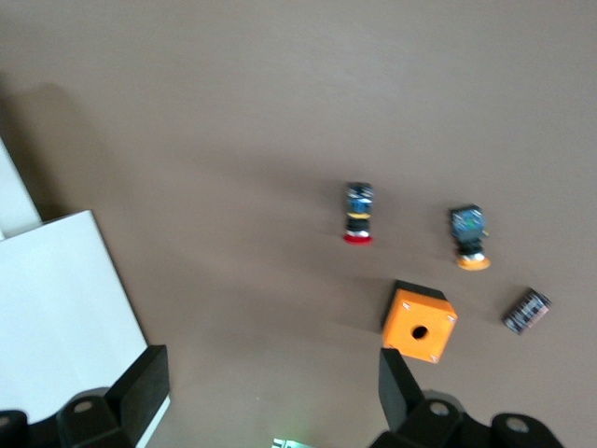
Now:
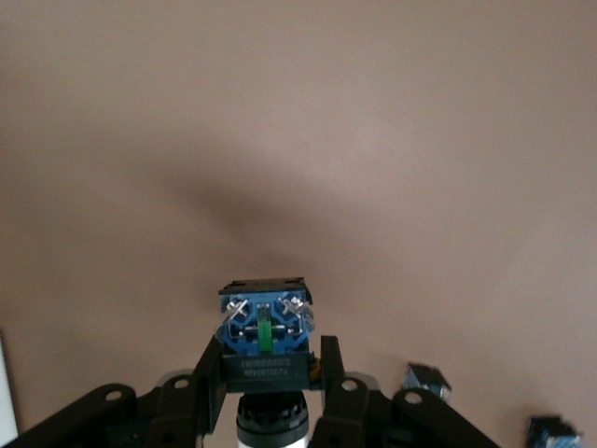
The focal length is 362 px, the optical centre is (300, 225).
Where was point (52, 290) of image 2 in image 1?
[113, 178]
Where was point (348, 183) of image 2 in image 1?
[272, 59]
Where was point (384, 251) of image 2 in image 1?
[310, 102]
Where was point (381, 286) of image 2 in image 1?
[314, 128]
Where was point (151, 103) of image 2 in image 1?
[137, 38]
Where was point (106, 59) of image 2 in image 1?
[105, 16]
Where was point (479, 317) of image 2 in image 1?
[392, 137]
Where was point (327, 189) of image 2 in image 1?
[260, 67]
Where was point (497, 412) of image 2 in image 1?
[425, 209]
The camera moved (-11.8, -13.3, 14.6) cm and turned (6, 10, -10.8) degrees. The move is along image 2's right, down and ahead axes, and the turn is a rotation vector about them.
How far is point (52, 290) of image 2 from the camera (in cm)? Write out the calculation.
Same point in image 1: (113, 178)
Lens distortion: small
Without the rotation = (113, 178) rotated by (-6, -10, 10.8) degrees = (38, 169)
Parallax in y = 169 - 290 = -121 px
Pixels from centre = 169 - 225 = -56 px
Depth = (focal length * move down - pixels from centre * move ahead) / parallax = (362 * (-13.3) - (-56) * 14.6) / (-121) = (-4814.6 - (-817.6)) / (-121) = -3997 / (-121) = 33.0 cm
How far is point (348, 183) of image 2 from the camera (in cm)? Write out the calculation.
Same point in image 1: (272, 59)
Lens distortion: small
Without the rotation = (272, 59) rotated by (-6, -10, 10.8) degrees = (238, 92)
Parallax in x = 238 - 348 = -110 px
Pixels from centre = 238 - 300 = -62 px
Depth = (focal length * move right - pixels from centre * move ahead) / parallax = (362 * (-11.8) - (-62) * 14.6) / (-110) = (-4271.6 - (-905.2)) / (-110) = -3366.4 / (-110) = 30.6 cm
